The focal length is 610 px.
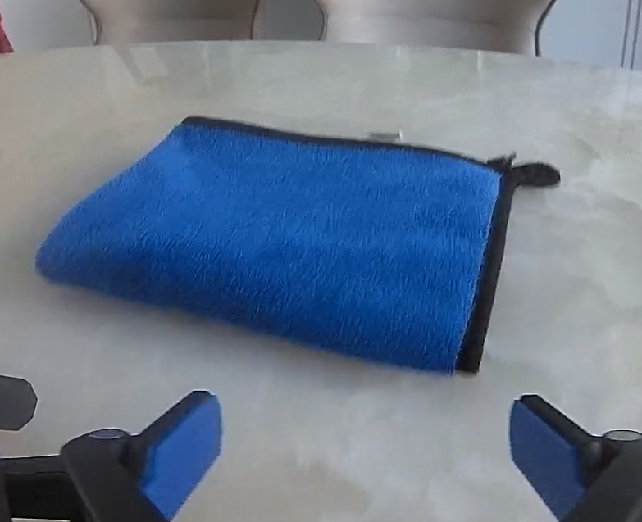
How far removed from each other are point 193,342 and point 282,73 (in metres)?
0.30

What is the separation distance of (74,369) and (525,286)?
19.0 centimetres

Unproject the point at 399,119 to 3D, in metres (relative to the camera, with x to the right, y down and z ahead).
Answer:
(0.050, -0.092, 0.389)

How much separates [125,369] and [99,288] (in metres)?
0.04

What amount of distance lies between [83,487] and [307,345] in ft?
0.51

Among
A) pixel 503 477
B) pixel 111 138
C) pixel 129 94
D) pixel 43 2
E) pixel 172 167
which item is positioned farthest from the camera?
pixel 43 2

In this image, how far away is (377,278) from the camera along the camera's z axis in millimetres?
228

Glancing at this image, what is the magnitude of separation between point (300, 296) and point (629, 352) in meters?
0.13

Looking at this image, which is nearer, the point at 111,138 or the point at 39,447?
the point at 39,447

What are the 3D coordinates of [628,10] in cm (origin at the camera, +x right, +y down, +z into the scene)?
(60.1, -50.2, 103.4)

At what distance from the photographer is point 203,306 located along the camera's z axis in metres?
0.23

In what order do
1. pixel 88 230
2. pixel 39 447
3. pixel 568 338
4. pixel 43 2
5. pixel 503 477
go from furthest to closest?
pixel 43 2 > pixel 88 230 > pixel 568 338 > pixel 39 447 > pixel 503 477

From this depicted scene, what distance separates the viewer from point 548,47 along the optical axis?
3.745 feet

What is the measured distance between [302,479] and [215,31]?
1061 millimetres

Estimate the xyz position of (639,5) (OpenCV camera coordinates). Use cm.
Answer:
(62.2, -51.1, 102.0)

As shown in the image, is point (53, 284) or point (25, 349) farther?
point (53, 284)

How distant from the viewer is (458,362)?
21.2 centimetres

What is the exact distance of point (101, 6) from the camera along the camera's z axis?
113.3cm

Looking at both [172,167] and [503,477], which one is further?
[172,167]

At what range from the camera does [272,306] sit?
22.7cm

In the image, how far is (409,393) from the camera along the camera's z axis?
0.687 ft

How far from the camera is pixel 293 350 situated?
9.09 inches

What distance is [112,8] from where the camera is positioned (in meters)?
1.13
